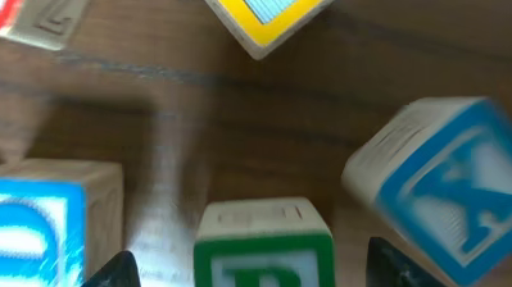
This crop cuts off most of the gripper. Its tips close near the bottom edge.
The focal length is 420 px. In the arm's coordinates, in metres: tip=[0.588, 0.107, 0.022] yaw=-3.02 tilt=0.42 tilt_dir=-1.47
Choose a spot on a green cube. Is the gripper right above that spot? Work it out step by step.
Green cube: pixel (263, 247)
Spot straight below the gripper: (240, 281)
Error right in the picture ≈ 0.005 m
Error up in the picture ≈ 0.009 m
Picture right, in the arm's axes = (cos(yaw), sin(yaw)) = (cos(-3.02), sin(-3.02)) = (-0.993, -0.121)
Picture up, in the arm's axes = (-sin(yaw), cos(yaw)) = (0.121, -0.993)
Move = error right * picture right + error up * picture up = 0.005 * (-0.993, -0.121) + 0.009 * (0.121, -0.993) = (-0.004, -0.010) m
New position = tip + move = (0.588, 0.107) + (-0.004, -0.010) = (0.584, 0.097) m
Length of the move = sqrt((-0.004)^2 + (-0.010)^2) = 0.011 m
Lined up (within 0.02 m)? 0.011 < 0.02, so yes
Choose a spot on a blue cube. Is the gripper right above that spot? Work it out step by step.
Blue cube: pixel (448, 174)
Spot straight below the gripper: (240, 281)
Error right in the picture ≈ 0.044 m
Error up in the picture ≈ 0.025 m
Picture right, in the arm's axes = (cos(yaw), sin(yaw)) = (cos(-3.02), sin(-3.02)) = (-0.993, -0.121)
Picture up, in the arm's axes = (-sin(yaw), cos(yaw)) = (0.121, -0.993)
Move = error right * picture right + error up * picture up = 0.044 * (-0.993, -0.121) + 0.025 * (0.121, -0.993) = (-0.041, -0.030) m
New position = tip + move = (0.588, 0.107) + (-0.041, -0.030) = (0.547, 0.077) m
Length of the move = sqrt((-0.041)^2 + (-0.030)^2) = 0.051 m
Lined up (within 0.02 m)? 0.051 >= 0.02, so no
